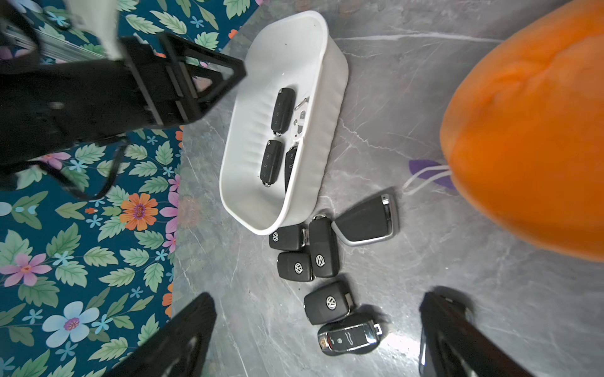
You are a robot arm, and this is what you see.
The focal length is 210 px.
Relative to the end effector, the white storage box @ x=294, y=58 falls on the left.
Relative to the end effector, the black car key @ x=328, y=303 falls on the right.
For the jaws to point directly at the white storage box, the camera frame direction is up.
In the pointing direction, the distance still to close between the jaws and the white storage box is 27.8 centimeters.
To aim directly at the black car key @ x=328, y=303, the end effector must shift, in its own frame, down.
